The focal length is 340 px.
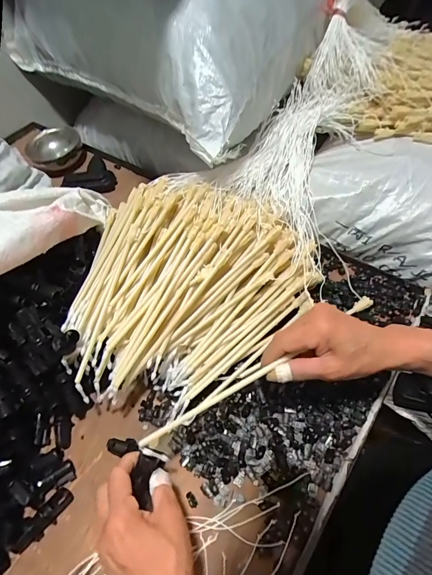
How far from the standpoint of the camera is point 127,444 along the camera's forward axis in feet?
1.289

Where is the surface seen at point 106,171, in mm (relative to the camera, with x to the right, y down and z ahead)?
(-223, -237, 688)

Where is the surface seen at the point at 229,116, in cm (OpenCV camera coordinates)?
(1.7, -22.5, 44.2)

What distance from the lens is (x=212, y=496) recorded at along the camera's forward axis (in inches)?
14.32

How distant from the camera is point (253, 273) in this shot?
0.446 m

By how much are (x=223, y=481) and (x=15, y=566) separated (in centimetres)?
22.7

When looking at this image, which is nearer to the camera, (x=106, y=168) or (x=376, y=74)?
(x=376, y=74)

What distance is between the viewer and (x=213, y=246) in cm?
41.5

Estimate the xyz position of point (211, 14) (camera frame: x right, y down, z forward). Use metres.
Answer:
(-0.005, -0.346, 0.426)

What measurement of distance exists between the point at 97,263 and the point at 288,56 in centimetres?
45.2

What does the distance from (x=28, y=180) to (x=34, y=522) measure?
428 millimetres

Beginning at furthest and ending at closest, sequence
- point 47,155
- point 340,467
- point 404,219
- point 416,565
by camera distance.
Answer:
point 47,155
point 404,219
point 340,467
point 416,565

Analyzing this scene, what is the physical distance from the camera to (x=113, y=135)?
745 millimetres

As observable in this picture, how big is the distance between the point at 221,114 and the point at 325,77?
0.718 feet

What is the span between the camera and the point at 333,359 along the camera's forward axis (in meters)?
0.310

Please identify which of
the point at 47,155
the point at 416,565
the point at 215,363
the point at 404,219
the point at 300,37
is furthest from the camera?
the point at 47,155

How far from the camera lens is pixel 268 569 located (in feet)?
1.060

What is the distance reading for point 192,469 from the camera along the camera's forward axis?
1.247 ft

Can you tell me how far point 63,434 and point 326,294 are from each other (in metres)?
0.384

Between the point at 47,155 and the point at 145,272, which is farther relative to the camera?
the point at 47,155

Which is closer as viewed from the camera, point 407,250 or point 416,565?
point 416,565

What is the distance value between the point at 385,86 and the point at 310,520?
578 millimetres

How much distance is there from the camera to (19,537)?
1.126 ft
